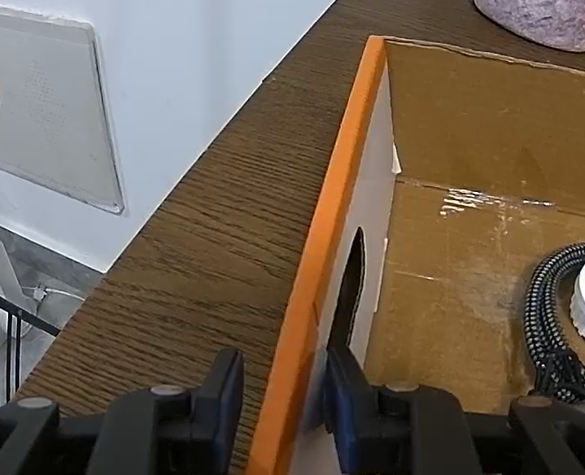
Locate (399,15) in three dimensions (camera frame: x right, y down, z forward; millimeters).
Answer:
(75, -154, 399)

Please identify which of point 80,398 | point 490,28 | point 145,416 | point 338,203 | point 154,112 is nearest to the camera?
point 145,416

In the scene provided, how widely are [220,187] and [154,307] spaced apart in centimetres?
7.0

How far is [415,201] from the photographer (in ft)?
0.87

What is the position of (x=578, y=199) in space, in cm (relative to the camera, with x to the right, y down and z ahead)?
(13.3, -1.7, 25.9)

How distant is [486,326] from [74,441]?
6.65 inches

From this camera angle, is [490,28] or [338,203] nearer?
[338,203]

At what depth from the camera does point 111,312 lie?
8.65 inches

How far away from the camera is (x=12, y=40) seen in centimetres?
75.2

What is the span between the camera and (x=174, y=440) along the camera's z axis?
0.310 feet

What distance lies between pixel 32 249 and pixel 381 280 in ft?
3.38

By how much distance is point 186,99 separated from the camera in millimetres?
715

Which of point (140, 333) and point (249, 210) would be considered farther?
point (249, 210)

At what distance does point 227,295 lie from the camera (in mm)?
227

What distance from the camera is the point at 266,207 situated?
26.1 centimetres

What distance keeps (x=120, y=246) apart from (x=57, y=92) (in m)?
0.30

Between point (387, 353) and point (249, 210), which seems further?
point (249, 210)

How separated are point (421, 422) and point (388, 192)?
0.17m

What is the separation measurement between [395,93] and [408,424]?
6.92 inches

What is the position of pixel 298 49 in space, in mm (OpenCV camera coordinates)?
(4, -114, 357)

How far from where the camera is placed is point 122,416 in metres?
0.09

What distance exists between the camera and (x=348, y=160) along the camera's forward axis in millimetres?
172

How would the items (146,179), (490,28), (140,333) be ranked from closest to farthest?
(140,333), (490,28), (146,179)
